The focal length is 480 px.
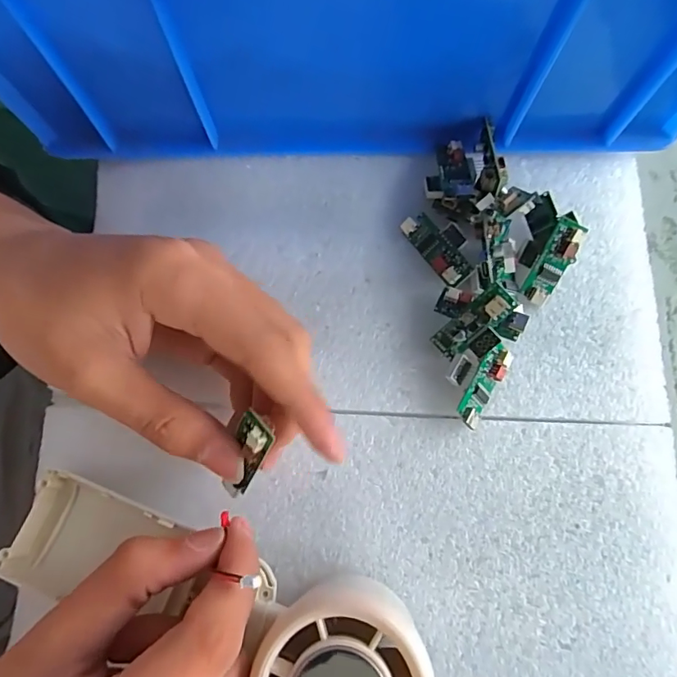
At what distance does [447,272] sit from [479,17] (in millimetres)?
98

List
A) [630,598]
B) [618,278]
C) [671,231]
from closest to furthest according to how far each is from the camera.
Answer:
1. [630,598]
2. [618,278]
3. [671,231]

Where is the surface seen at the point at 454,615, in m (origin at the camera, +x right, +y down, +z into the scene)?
(0.047, 0.112, 0.194)

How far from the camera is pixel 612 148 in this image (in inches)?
9.47

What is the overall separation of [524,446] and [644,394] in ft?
0.194

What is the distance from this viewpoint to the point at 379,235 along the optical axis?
0.764 feet

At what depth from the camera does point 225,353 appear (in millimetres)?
160

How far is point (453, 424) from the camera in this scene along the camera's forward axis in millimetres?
210

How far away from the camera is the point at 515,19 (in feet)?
0.574

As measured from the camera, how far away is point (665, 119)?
0.769 ft

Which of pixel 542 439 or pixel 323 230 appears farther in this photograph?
pixel 323 230

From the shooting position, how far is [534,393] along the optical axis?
0.704 feet

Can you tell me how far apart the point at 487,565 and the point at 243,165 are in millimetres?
216

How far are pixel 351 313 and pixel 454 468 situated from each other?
3.24 inches

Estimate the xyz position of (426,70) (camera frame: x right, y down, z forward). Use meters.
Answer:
(0.038, -0.114, 0.205)

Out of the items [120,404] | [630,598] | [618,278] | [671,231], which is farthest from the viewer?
[671,231]

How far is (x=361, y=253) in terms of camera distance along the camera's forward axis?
0.230 m

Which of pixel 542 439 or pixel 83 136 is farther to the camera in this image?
pixel 83 136

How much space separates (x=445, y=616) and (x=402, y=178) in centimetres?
19.8

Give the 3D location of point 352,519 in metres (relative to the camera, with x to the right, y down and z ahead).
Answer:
(0.006, 0.076, 0.201)

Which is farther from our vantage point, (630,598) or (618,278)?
(618,278)

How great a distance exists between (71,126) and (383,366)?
18.8 centimetres

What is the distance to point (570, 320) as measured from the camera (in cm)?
22.3
